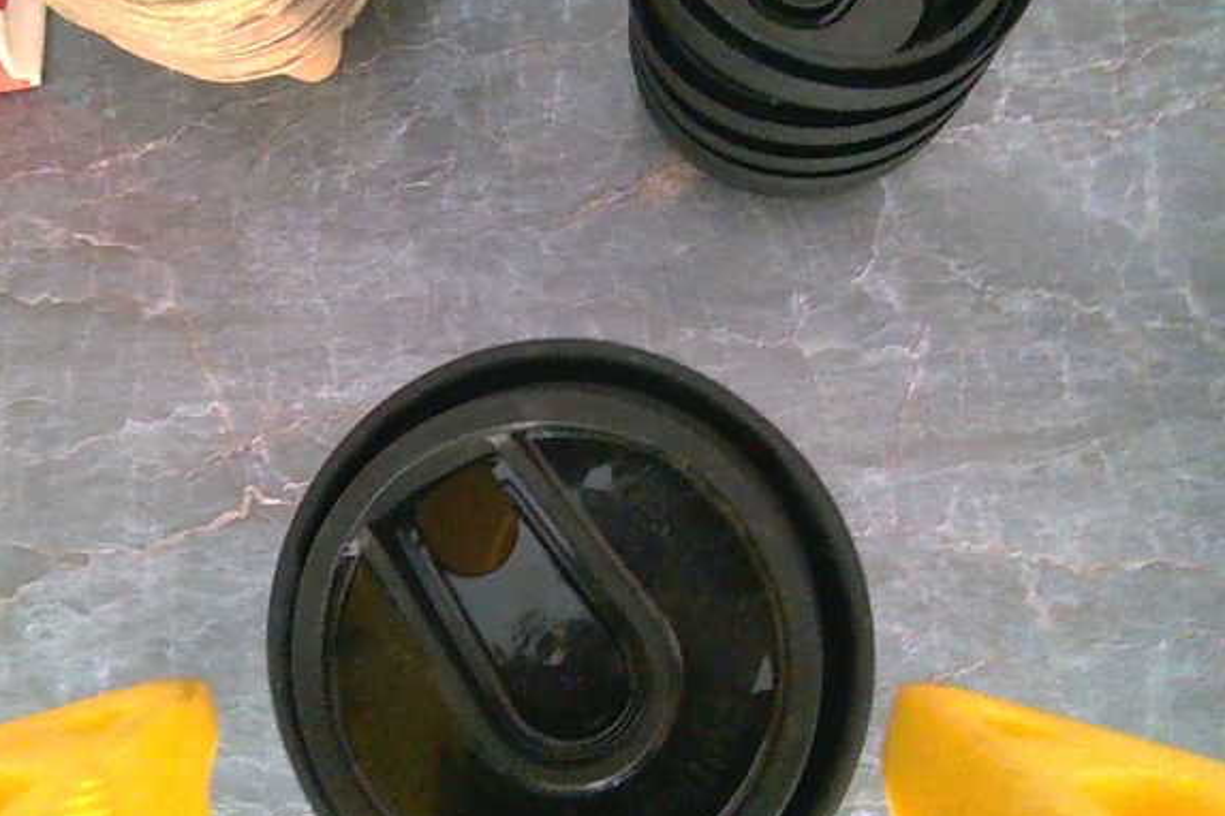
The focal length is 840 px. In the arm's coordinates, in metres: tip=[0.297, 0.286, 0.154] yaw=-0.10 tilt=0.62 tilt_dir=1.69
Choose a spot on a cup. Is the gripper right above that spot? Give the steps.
Cup: at (569, 641)
Going straight down, the gripper lands at: (579, 690)
Gap right in the picture ≈ -0.002 m
Gap up in the picture ≈ 0.006 m
Picture right, in the arm's axes = (cos(yaw), sin(yaw)) = (cos(-0.10), sin(-0.10)) = (0.995, -0.100)
Picture up, in the arm's axes = (-sin(yaw), cos(yaw)) = (0.100, 0.995)
Move = gap right × picture right + gap up × picture up = -0.002 × (0.995, -0.100) + 0.006 × (0.100, 0.995) = (-0.001, 0.006) m
Target = tip + move = (0.297, 0.286) + (-0.001, 0.006) = (0.296, 0.292) m
Distance to move = √((-0.001)² + 0.006²) = 0.006 m
Lined up (within 0.02 m)? 0.006 < 0.02, so yes
